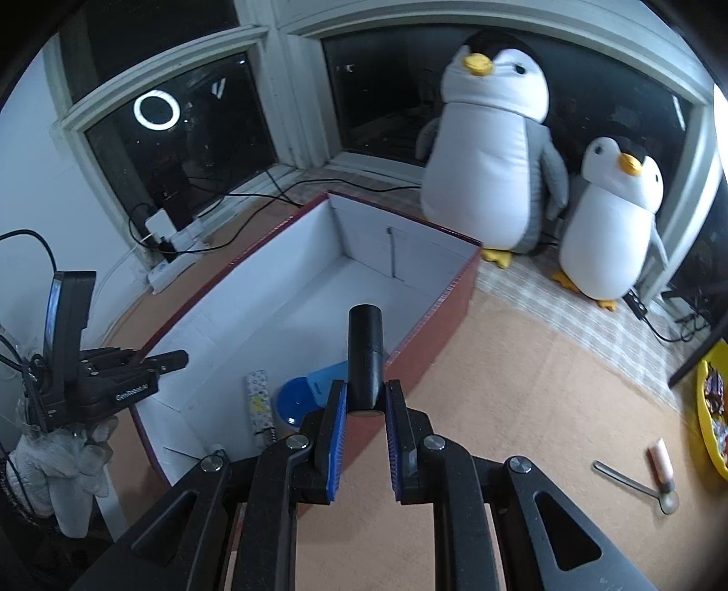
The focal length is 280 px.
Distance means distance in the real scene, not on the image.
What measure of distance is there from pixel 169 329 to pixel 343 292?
0.20 metres

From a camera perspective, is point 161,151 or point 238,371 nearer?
point 238,371

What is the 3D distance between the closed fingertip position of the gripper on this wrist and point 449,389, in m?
0.15

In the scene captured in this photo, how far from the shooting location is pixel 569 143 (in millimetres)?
255

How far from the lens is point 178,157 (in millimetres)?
393

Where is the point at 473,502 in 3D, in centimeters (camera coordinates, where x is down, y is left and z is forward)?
(4.4, -2.6, 5.2)

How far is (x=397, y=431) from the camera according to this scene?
0.283ft

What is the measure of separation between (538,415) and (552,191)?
251mm

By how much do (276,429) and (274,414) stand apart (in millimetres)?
17

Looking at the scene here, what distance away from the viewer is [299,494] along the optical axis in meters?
0.06

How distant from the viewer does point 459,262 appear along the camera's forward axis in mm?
247

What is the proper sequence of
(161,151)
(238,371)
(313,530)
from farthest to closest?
(161,151) > (238,371) > (313,530)

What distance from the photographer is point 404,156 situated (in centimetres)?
49.3

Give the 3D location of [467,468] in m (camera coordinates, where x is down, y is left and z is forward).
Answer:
(0.041, -0.028, 0.065)

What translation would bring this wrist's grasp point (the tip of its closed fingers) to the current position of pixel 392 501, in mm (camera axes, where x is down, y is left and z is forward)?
(120, -22, 69)

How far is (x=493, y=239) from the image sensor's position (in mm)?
317

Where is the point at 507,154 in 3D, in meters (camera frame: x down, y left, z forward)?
(-0.174, -0.152, 0.238)

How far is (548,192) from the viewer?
0.27m

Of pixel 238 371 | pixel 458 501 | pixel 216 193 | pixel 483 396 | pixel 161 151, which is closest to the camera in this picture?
pixel 458 501

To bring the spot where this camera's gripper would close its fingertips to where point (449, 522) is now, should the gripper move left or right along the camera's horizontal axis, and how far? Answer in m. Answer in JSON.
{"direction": "right", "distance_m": 0.017}

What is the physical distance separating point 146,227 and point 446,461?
0.54 m

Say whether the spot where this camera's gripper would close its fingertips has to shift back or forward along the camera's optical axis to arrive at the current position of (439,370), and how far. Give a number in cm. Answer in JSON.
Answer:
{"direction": "forward", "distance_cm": 13.6}

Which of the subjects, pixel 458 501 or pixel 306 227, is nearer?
pixel 458 501

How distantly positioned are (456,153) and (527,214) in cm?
11.0

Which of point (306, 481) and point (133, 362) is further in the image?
point (133, 362)

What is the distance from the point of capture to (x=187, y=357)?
0.793 feet

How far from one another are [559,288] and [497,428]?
0.687ft
